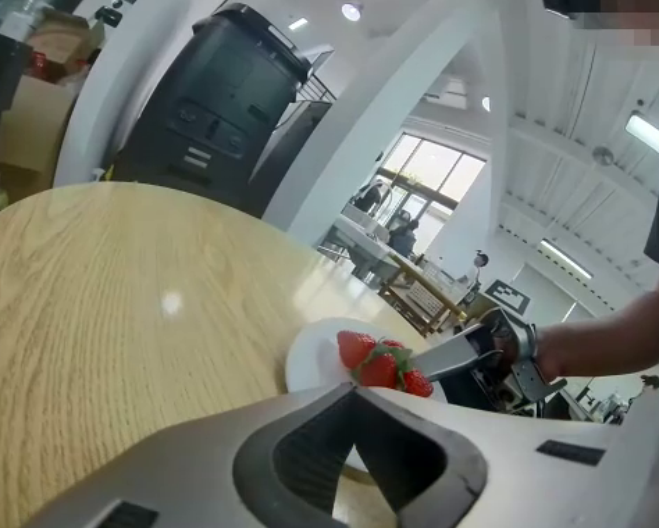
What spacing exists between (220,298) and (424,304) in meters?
0.950

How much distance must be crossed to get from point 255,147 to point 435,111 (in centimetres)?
586.1

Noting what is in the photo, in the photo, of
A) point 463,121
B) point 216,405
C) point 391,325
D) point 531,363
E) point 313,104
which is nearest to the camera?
point 216,405

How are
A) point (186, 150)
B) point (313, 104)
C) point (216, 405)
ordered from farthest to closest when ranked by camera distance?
point (313, 104)
point (186, 150)
point (216, 405)

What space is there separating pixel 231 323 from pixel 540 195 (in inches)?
159.05

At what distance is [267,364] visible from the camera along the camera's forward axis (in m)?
0.138

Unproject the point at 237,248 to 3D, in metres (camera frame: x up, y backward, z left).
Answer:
(0.022, -0.273, 0.124)

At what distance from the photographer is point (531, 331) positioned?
0.150m

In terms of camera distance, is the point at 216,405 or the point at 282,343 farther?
the point at 282,343

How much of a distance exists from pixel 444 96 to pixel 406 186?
2.543m

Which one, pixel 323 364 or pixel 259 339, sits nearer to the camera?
pixel 259 339

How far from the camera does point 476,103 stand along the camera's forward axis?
11.187ft

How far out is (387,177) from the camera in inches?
220.73

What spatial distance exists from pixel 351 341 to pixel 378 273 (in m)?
0.727

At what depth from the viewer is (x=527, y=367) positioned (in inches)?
5.45

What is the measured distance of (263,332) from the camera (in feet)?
0.538

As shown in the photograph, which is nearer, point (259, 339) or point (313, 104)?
point (259, 339)

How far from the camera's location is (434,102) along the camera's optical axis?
4.388 m

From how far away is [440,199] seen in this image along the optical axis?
4.649 metres

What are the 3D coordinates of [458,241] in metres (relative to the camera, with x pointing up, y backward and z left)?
(0.574, -4.358, -2.987)

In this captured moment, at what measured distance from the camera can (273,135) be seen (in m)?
1.297

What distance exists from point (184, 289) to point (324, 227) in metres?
0.830

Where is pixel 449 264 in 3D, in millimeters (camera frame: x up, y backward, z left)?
(8, -4436, -2808)
